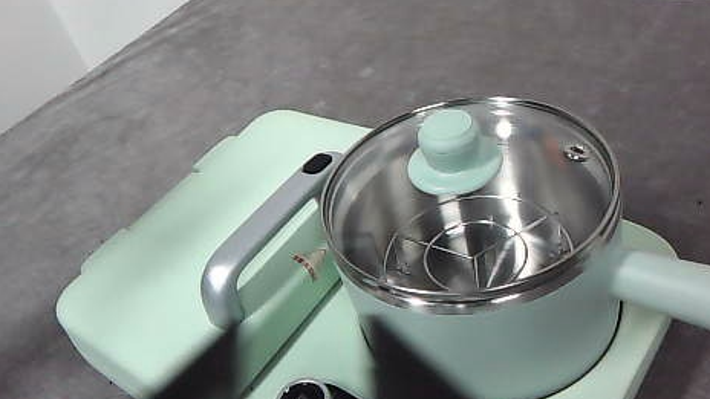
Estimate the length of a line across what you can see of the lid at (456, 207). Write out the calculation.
Actual size ~ 15.1 cm
Edge pixels: (327, 233), (617, 175)
Size in the image = sqrt((617 - 327)**2 + (233 - 175)**2) = 296 px
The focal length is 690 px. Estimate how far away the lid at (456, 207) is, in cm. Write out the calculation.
Depth = focal length * actual size / size in the image = 690 * 15.1 / 296 = 35.2 cm
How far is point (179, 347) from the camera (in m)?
0.423
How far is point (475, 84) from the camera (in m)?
0.695
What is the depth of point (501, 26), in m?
0.768
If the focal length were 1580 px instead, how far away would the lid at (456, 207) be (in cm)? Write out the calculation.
Depth = focal length * actual size / size in the image = 1580 * 15.1 / 296 = 80.6 cm
